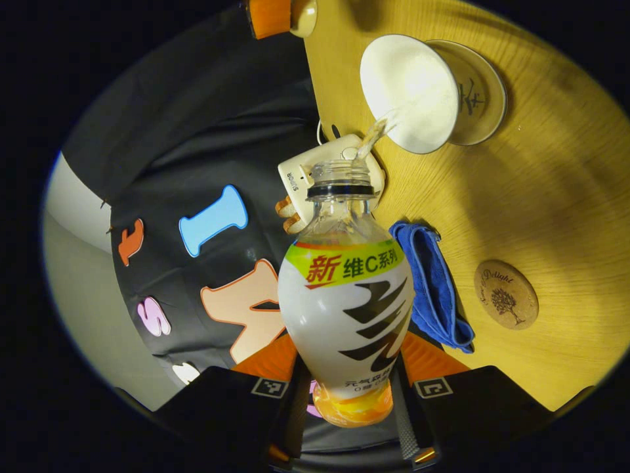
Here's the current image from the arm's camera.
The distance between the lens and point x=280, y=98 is 25.6 inches.
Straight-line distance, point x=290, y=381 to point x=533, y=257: 7.5 inches.
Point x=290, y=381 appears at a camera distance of 2.8 inches.
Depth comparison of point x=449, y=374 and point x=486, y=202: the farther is point x=486, y=202.
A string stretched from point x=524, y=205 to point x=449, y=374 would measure 5.3 inches.
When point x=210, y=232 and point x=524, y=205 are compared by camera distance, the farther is point x=210, y=232.
